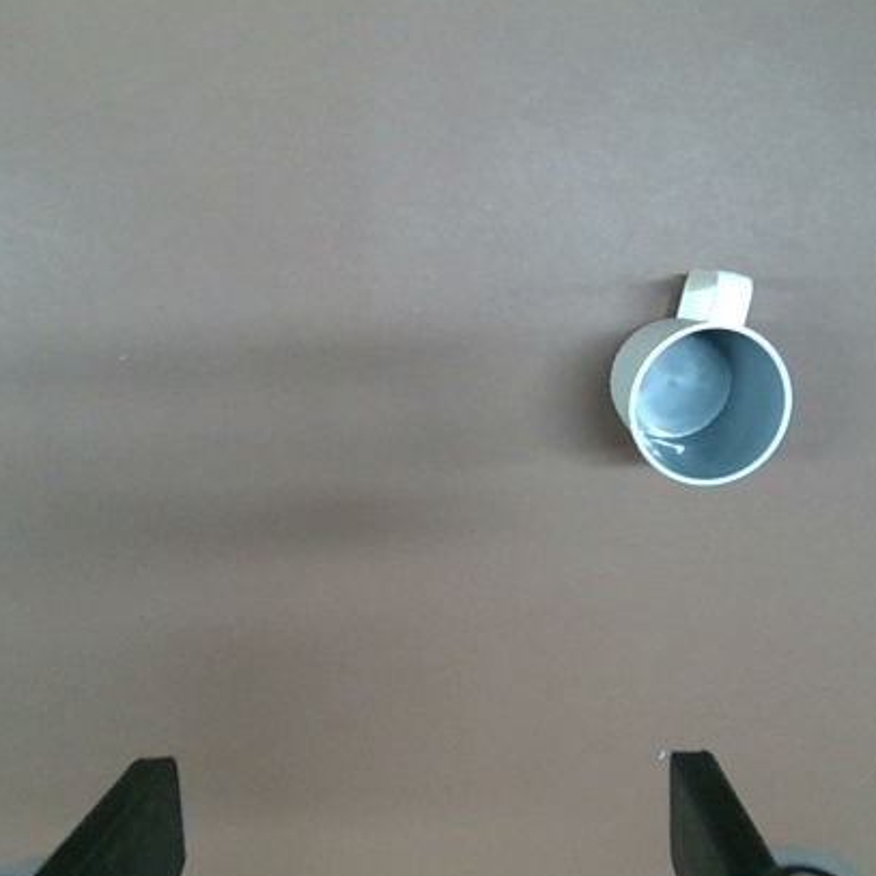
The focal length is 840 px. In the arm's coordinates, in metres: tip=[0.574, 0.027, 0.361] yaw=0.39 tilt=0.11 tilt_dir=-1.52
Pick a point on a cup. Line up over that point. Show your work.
Cup: at (700, 384)
Where the gripper would land: (481, 432)
Offset right in the picture: about 0.131 m
Offset up in the picture: about 0.029 m
Picture right, in the arm's axes = (cos(yaw), sin(yaw)) = (cos(0.39), sin(0.39)) = (0.925, 0.380)
Picture up, in the arm's axes = (-sin(yaw), cos(yaw)) = (-0.380, 0.925)
Move = offset right * picture right + offset up * picture up = 0.131 * (0.925, 0.380) + 0.029 * (-0.380, 0.925) = (0.110, 0.077) m
New position = tip + move = (0.574, 0.027) + (0.110, 0.077) = (0.684, 0.104) m
Distance to move = sqrt(0.110^2 + 0.077^2) = 0.134 m
Lined up before moving (within 0.02 m)? 0.134 >= 0.02, so no
